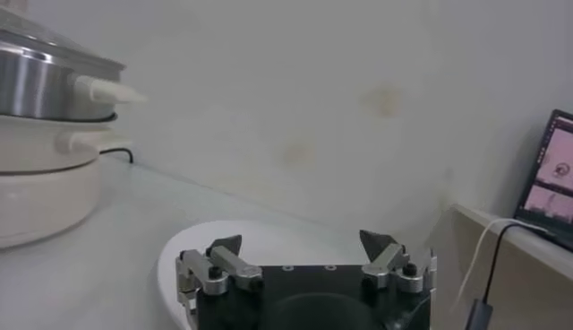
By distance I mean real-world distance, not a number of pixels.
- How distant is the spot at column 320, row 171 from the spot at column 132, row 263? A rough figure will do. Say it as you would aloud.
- Forty-three centimetres.
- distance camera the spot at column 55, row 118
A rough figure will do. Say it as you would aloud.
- Thirty centimetres.
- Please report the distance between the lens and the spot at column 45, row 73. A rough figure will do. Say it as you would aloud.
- Twenty-eight centimetres.
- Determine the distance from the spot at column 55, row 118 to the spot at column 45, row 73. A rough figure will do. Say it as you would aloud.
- Four centimetres.
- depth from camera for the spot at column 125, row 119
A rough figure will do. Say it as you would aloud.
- Sixty-eight centimetres.
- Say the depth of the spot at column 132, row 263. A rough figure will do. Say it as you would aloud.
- Thirty-six centimetres.
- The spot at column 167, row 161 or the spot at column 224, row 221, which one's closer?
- The spot at column 224, row 221.
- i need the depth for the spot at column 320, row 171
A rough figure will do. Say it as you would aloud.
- Sixty-nine centimetres.
